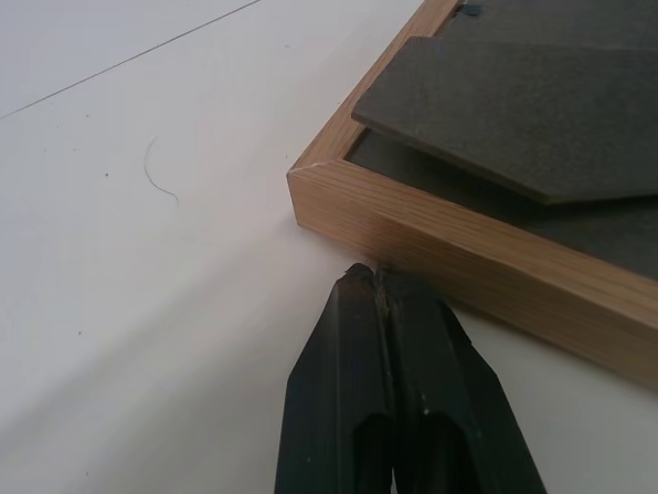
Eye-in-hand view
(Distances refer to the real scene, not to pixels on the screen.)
Between the point at [124, 87] and the point at [512, 67], the distance is 5 inches.
As far as I can tell, the point at [124, 87] is 6 inches from the camera.
The point at [138, 461] appears at a camera distance of 4 inches.
When the point at [183, 458] and the point at [314, 265] are compared by camera distance, the farther is the point at [314, 265].
